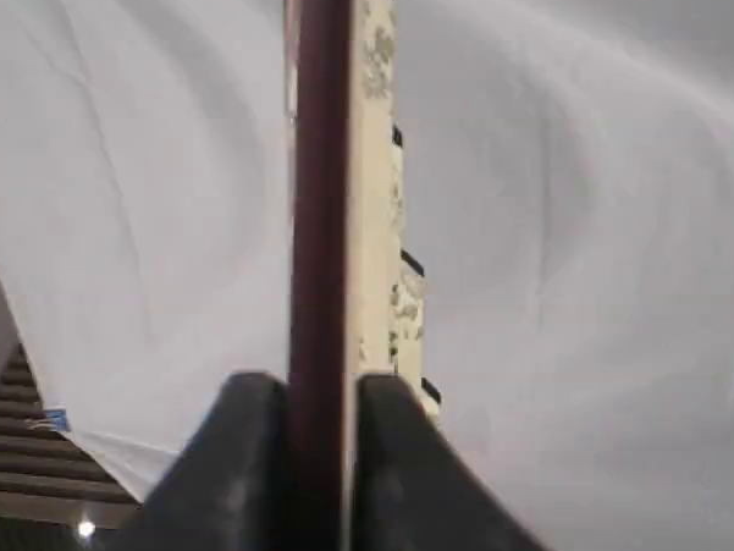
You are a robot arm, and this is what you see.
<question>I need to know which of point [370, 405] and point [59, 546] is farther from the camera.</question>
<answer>Point [59, 546] is more distant.</answer>
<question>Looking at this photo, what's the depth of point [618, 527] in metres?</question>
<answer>It's 1.8 metres away.</answer>
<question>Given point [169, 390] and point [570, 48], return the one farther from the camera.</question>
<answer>Point [169, 390] is more distant.</answer>
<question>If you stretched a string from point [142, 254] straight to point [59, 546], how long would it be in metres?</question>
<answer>approx 3.4 metres</answer>
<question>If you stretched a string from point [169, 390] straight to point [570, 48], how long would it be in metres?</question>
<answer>It's about 0.9 metres.</answer>
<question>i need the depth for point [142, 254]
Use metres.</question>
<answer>About 1.5 metres.</answer>
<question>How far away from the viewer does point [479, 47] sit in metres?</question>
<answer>Point [479, 47] sits about 1.2 metres away.</answer>
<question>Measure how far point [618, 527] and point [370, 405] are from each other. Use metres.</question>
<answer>1.7 metres</answer>
